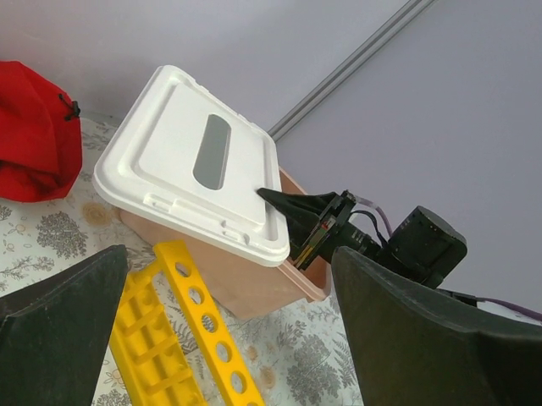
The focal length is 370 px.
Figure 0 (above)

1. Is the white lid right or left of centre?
left
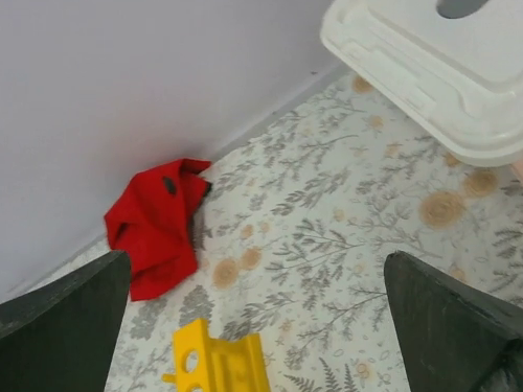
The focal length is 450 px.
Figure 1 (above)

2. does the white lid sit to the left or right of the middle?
right
